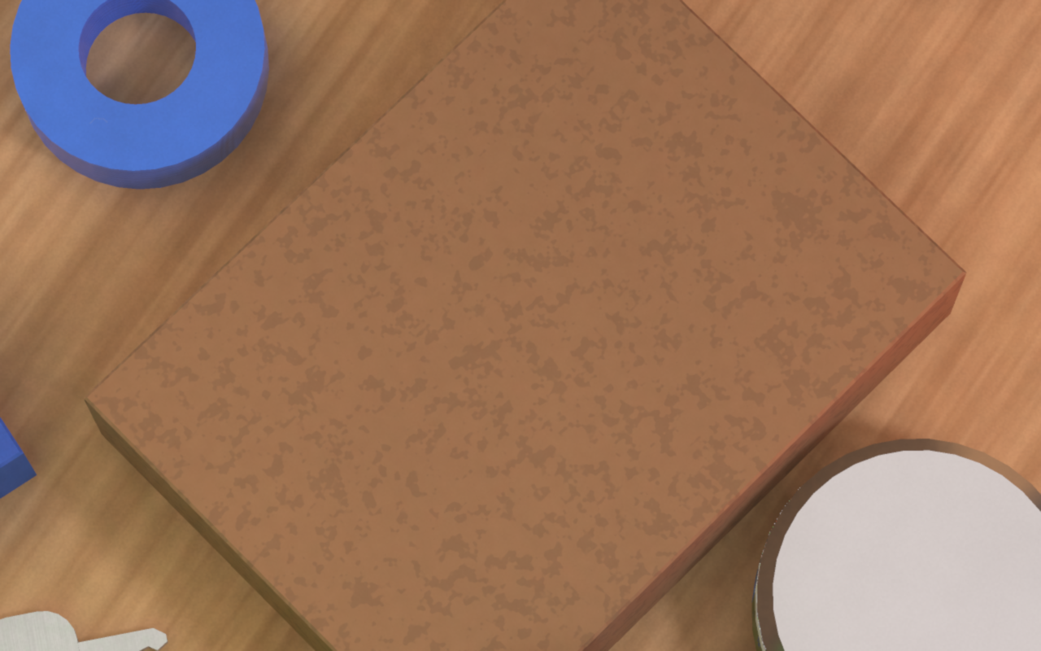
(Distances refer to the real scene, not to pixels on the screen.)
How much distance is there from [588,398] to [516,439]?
0.02 metres

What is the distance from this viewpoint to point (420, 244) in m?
1.10

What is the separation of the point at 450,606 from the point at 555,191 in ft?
0.37

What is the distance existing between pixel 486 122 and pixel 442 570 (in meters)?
0.12

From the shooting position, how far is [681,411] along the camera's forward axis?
3.580 feet

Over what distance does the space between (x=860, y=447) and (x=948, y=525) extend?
4.9 cm

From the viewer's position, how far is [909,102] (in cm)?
115.9

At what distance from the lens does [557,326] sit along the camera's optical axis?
1097mm

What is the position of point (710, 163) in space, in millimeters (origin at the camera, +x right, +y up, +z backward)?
(50, 42, -1106)

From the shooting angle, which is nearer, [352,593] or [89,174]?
[352,593]

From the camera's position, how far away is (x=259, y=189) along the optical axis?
1.16m

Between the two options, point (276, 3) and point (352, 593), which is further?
point (276, 3)

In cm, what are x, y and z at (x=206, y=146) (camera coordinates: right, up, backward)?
(-8.5, 4.8, -113.8)

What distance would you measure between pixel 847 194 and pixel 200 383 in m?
0.18

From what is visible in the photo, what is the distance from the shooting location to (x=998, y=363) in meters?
1.14

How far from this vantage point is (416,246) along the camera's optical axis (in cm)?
110.2

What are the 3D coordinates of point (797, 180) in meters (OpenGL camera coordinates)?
(0.073, 0.038, -1.105)

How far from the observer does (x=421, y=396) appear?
1.09 meters

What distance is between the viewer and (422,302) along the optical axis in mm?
1098

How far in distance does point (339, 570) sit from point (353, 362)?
5.5 centimetres
